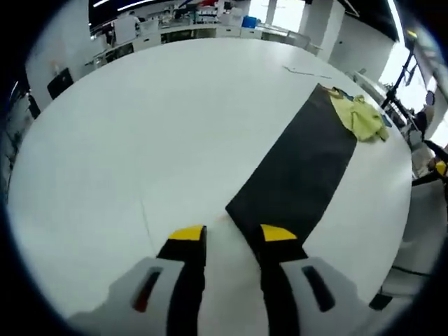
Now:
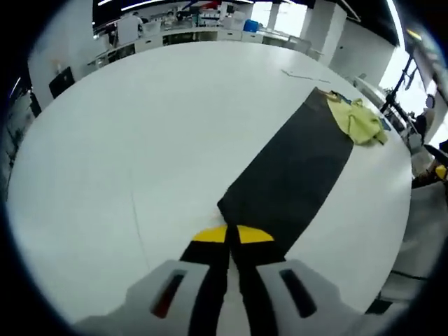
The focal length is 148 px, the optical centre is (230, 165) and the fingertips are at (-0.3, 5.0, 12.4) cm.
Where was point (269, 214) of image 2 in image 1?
[280, 212]
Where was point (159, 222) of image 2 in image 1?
[168, 221]
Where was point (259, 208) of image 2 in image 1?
[270, 207]
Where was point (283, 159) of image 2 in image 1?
[291, 157]
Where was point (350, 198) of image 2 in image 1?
[355, 195]
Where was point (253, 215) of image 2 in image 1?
[264, 213]
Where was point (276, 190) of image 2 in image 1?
[286, 188]
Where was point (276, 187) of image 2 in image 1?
[286, 185]
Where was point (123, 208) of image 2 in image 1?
[130, 207]
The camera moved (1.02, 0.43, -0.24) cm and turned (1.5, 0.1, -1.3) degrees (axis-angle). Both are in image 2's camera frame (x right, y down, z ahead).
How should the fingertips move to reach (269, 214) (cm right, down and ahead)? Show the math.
Same point in image 1: (280, 212)
Lens distortion: too large to triangulate
Depth by eye ~ 14.4 cm
Right of the camera ~ 4.0 cm
Down from the camera ~ 5.1 cm
Offset = (right, down, depth) - fingertips = (4.0, 5.1, 14.4) - (-0.3, 5.0, 12.4) = (4.3, 0.1, 2.0) cm
Between the fingers? no
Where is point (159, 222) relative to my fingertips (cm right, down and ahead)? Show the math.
Same point in image 1: (168, 221)
Lens distortion: too large to triangulate
Depth by eye ~ 13.1 cm
Right of the camera ~ -7.2 cm
Down from the camera ~ 5.8 cm
Offset = (right, down, depth) - fingertips = (-7.2, 5.8, 13.1) - (-0.3, 5.0, 12.4) = (-6.9, 0.8, 0.7) cm
Between the fingers? no
